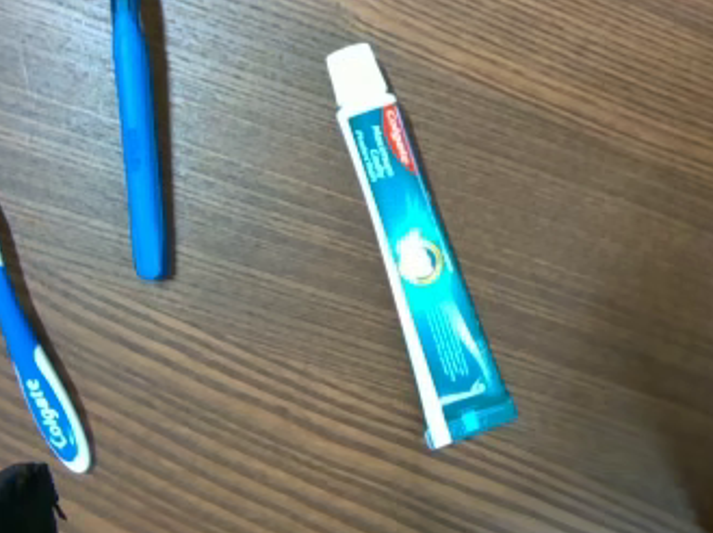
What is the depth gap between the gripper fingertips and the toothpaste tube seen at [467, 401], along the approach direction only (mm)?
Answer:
133 millimeters
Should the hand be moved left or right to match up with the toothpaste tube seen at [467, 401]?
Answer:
right
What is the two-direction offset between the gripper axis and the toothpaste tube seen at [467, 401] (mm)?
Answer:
25 millimeters to the right; 88 millimeters down
